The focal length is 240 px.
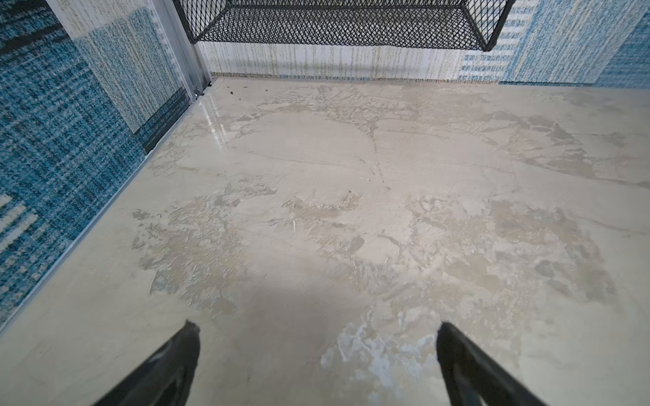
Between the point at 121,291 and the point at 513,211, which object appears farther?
the point at 513,211

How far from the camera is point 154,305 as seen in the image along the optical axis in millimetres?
171

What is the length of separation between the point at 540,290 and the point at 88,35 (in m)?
0.48

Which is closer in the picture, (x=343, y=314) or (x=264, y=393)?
(x=264, y=393)

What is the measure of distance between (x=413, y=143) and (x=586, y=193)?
158 mm

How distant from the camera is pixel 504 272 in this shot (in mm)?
184

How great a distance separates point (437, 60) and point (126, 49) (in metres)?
0.44

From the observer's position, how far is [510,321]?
0.539 ft

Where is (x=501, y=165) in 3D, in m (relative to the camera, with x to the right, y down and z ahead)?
(0.182, -0.036, 0.253)

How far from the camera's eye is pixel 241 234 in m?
0.21

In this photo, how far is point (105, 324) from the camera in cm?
16.3

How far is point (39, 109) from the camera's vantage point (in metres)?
0.22

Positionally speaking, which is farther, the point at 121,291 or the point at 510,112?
the point at 510,112

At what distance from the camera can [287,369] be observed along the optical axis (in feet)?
0.49

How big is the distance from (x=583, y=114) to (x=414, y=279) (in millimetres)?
323

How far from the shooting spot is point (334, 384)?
14.4 centimetres

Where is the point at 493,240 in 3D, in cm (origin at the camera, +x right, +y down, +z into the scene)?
(13.7, 2.8, 20.1)

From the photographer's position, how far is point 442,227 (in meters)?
0.21

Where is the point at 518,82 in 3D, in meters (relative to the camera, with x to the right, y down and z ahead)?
(0.301, -0.176, 0.379)

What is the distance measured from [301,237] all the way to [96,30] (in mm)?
326

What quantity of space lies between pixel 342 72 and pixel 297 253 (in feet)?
1.03

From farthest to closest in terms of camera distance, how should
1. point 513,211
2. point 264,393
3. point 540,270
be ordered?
point 513,211
point 540,270
point 264,393

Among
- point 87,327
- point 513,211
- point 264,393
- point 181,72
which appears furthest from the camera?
point 181,72
